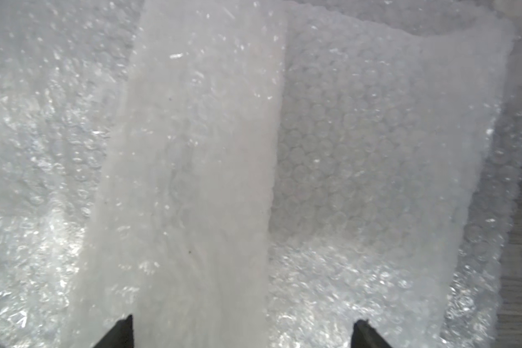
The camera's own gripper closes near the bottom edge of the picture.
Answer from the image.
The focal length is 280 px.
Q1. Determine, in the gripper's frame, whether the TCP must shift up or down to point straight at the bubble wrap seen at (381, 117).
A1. To aim directly at the bubble wrap seen at (381, 117), the end effector must shift, in its own frame, up.

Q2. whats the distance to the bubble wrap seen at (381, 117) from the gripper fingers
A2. The bubble wrap seen at (381, 117) is 0.138 m away.

